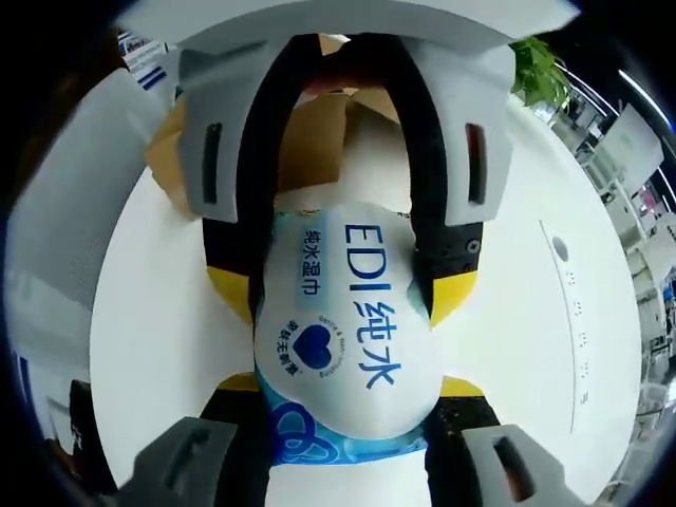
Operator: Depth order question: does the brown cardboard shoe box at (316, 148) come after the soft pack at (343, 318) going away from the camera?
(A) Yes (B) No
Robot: (A) Yes
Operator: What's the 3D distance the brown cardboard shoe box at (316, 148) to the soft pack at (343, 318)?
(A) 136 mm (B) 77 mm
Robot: (A) 136 mm
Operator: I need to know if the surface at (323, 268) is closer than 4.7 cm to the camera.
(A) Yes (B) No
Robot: (B) No
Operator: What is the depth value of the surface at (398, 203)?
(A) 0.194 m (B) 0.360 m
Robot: (A) 0.194 m
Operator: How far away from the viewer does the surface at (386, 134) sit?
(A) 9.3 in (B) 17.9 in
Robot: (A) 9.3 in
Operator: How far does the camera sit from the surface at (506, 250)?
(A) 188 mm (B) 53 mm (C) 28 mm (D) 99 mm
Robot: (A) 188 mm
